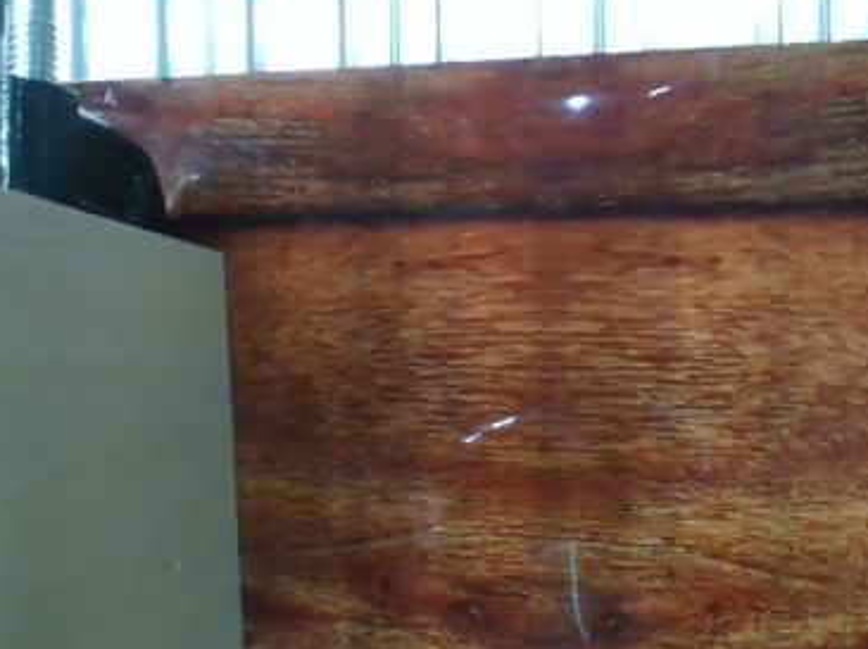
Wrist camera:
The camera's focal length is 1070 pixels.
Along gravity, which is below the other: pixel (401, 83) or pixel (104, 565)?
pixel (401, 83)
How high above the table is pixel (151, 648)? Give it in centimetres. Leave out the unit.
9.1
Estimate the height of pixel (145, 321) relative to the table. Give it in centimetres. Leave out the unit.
8.2
